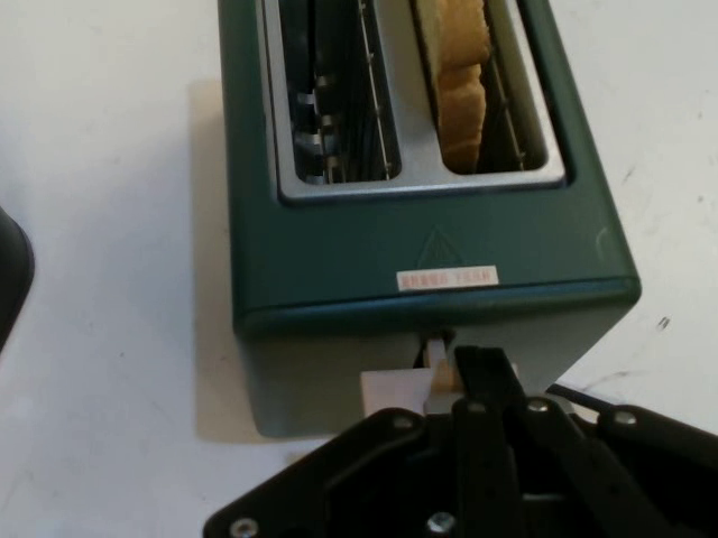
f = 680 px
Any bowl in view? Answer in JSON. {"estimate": false}
